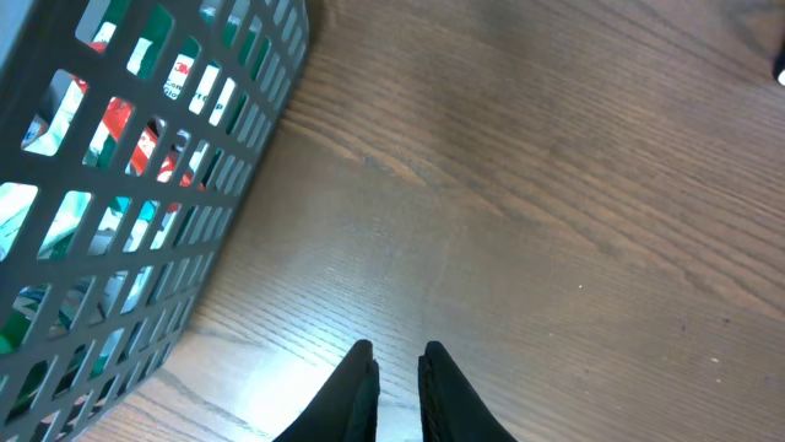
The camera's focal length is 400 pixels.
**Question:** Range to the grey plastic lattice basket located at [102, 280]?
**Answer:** 17.4 cm

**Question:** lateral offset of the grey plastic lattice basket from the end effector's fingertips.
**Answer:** left 12.8 cm

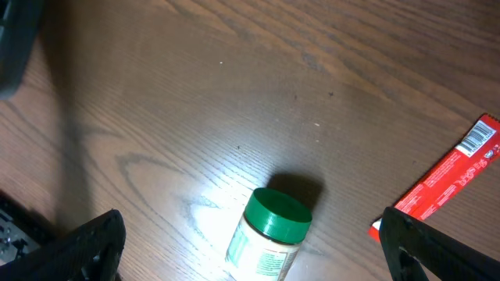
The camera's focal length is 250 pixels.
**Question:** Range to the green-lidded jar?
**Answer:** 23.1 cm

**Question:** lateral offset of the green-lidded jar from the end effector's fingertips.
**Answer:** right 2.6 cm

